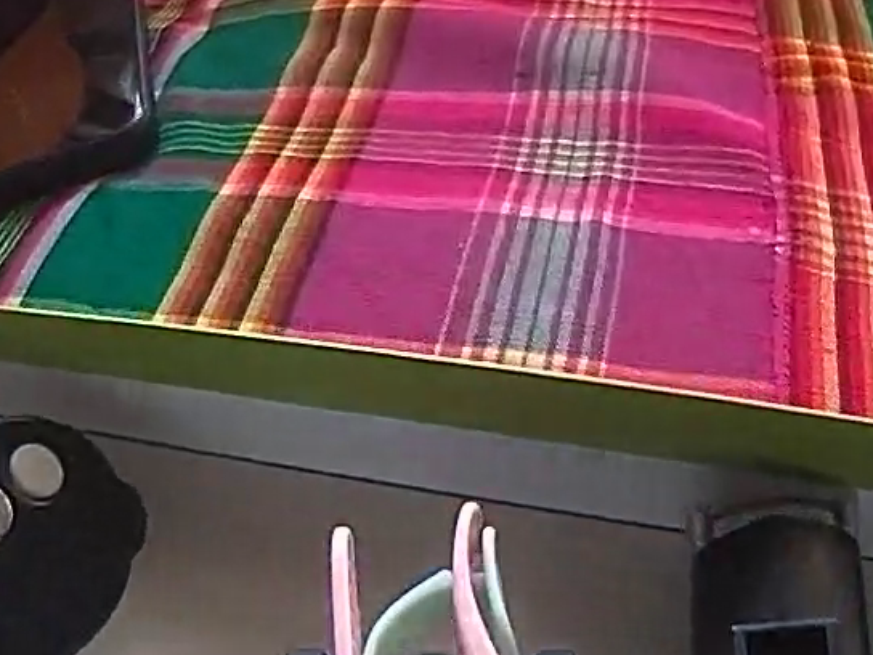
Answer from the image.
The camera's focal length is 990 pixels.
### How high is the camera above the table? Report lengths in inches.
~5.6 inches

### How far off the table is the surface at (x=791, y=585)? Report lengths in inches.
~0.9 inches

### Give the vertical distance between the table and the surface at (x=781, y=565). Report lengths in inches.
~0.9 inches

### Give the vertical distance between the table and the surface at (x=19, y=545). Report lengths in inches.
~0.7 inches

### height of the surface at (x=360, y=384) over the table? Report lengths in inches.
~1.0 inches

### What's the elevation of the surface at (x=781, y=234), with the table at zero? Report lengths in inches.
~0.0 inches

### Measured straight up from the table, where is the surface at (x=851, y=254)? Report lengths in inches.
~0.0 inches

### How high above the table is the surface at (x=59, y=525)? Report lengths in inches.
~0.6 inches

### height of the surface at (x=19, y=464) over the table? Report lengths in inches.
~0.9 inches

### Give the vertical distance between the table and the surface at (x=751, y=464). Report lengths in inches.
~0.9 inches

